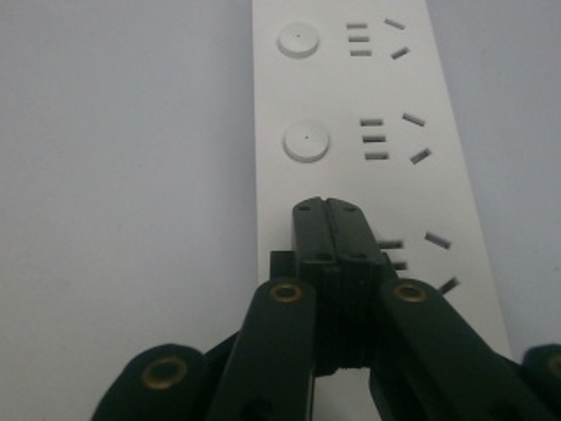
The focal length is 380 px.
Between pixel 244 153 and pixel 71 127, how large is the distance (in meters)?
0.074

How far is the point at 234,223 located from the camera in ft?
0.475

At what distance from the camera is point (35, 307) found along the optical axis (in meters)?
0.132

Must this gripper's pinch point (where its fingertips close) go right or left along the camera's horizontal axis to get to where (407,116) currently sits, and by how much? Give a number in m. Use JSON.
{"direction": "right", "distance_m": 0.034}

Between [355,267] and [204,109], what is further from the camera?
[204,109]

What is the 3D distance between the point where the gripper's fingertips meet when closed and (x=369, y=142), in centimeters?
3.6

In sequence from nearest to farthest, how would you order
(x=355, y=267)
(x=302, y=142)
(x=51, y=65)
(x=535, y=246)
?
1. (x=355, y=267)
2. (x=302, y=142)
3. (x=535, y=246)
4. (x=51, y=65)

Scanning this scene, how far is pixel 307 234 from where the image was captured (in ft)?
0.270

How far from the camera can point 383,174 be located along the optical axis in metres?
0.117

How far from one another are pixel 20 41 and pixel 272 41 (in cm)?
12.6

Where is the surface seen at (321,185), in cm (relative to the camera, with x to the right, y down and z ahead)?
(1.3, -0.8, 11.6)

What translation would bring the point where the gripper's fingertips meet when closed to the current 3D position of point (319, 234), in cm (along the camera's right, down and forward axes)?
(0.0, -0.1, -3.0)

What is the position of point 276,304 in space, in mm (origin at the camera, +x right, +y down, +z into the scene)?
(-1, 17, 68)

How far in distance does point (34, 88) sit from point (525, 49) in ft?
0.737

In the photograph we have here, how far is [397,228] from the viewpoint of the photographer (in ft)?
0.363

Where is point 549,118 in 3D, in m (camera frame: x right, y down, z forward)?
(0.117, -0.040, 0.164)

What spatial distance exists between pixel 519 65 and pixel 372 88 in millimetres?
95

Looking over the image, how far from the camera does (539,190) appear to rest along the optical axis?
0.152m

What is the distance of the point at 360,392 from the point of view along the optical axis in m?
0.085

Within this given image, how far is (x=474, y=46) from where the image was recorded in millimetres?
178

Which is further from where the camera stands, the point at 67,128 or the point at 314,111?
the point at 67,128

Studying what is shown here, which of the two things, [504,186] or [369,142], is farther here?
[504,186]

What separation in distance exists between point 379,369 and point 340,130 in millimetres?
75

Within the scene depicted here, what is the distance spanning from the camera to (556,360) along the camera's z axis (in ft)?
0.187

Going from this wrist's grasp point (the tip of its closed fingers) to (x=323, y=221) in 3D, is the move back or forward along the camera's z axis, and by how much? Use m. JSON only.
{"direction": "back", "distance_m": 0.026}

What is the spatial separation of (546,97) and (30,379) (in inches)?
9.08

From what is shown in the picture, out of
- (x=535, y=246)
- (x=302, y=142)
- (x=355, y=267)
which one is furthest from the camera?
(x=535, y=246)
